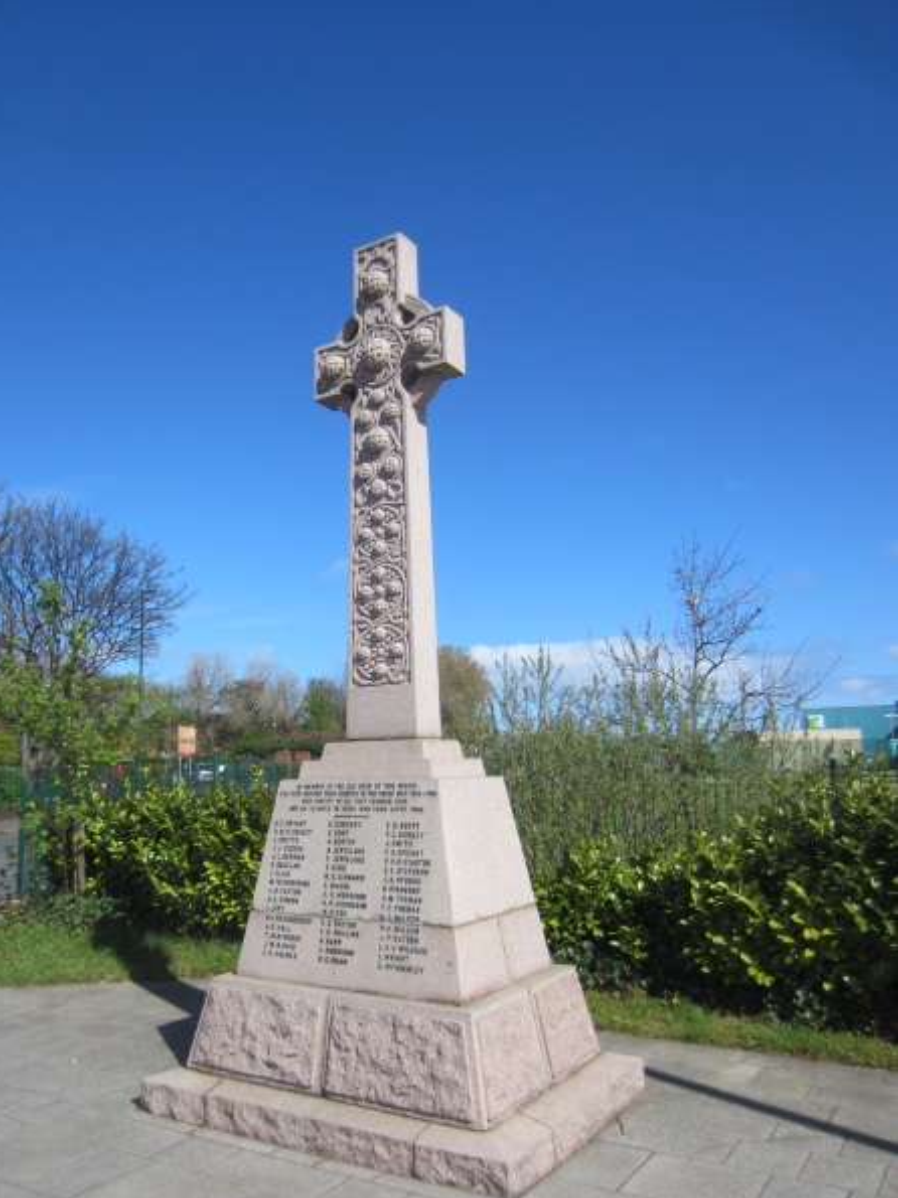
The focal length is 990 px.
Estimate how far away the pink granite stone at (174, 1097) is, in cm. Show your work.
Edges: (141, 1083), (207, 1101)
True size ≈ 34.6 cm
Size in the image = √((207 - 141)² + (1101 - 1083)²) = 68 px
Distance = focal length · true size / size in the image = 990 · 34.6 / 68 = 503.7 cm
